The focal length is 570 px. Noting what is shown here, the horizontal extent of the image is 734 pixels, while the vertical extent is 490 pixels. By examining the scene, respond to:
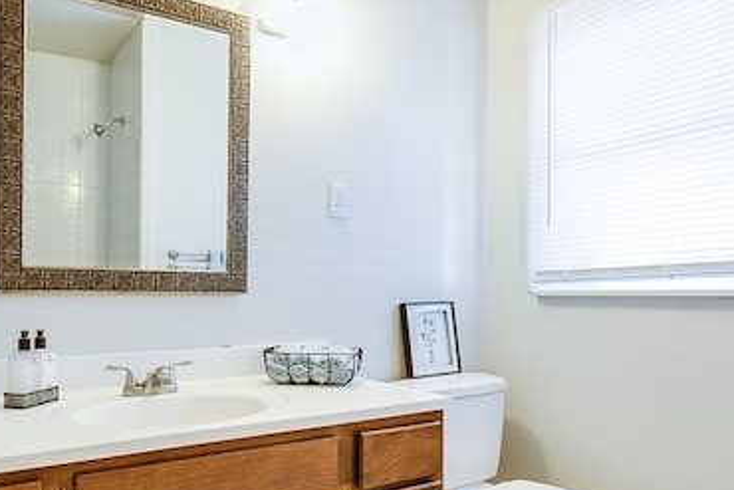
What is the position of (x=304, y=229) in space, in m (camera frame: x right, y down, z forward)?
(-0.21, -0.05, 1.84)

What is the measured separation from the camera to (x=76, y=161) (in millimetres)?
1400

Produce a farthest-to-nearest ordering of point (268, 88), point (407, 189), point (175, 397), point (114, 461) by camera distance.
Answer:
1. point (407, 189)
2. point (268, 88)
3. point (175, 397)
4. point (114, 461)

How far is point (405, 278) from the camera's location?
210 cm

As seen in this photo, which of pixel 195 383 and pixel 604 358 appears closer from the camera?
pixel 195 383

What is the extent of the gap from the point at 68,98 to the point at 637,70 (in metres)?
1.72

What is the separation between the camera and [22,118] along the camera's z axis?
1328 millimetres

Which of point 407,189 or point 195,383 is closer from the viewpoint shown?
point 195,383

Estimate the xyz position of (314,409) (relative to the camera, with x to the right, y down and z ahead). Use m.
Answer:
(-0.12, 0.38, 1.26)

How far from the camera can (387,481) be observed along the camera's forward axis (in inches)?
52.4

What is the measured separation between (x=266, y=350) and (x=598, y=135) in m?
1.33

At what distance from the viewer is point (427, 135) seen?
2.21 metres

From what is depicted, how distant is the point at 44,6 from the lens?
4.55 feet

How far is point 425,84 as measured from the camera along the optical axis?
2222 millimetres

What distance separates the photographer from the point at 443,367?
2101 millimetres

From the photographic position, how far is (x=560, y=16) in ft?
7.25

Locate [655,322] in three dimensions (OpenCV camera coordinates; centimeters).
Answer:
(86, 24, 186)

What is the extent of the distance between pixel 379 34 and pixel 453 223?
738 mm

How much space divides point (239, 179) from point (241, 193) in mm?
41

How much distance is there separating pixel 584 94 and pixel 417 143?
0.58 metres

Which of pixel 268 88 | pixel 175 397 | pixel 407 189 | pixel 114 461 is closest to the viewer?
pixel 114 461

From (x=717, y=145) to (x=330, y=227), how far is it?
113cm
